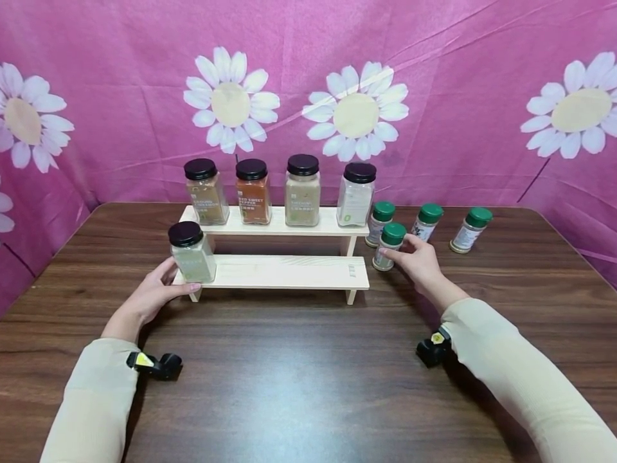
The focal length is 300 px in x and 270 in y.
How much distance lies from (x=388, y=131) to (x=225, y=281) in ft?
1.356

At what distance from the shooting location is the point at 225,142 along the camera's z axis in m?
0.561

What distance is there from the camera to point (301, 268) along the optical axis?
469 mm

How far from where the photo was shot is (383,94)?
51.3 centimetres

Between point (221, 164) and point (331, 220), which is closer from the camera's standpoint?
point (331, 220)

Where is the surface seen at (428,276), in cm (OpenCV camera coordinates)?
(16.8, 7.0, 42.3)

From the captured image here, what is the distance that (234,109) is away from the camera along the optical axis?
1.728 feet

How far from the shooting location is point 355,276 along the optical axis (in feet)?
1.519

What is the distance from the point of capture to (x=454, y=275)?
540mm

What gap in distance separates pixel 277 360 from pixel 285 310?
0.085 metres

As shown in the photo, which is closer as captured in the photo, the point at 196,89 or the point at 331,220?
the point at 331,220

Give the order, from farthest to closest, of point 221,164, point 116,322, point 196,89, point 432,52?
point 221,164, point 196,89, point 432,52, point 116,322

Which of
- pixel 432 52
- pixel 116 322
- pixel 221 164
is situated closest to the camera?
pixel 116 322

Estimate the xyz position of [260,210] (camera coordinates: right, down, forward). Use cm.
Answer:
(-7.1, -3.4, 43.8)

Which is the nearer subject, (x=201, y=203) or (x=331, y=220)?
(x=201, y=203)

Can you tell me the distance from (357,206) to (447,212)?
0.920ft

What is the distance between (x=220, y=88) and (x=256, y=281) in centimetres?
37.9

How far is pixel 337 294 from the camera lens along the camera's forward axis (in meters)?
0.491

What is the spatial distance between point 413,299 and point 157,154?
588 millimetres

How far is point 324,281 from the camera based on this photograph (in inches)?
17.98

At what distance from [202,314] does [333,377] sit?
222 mm

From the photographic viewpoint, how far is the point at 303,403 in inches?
14.56

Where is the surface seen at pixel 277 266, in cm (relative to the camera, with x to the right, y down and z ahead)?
(-5.0, 6.2, 47.0)
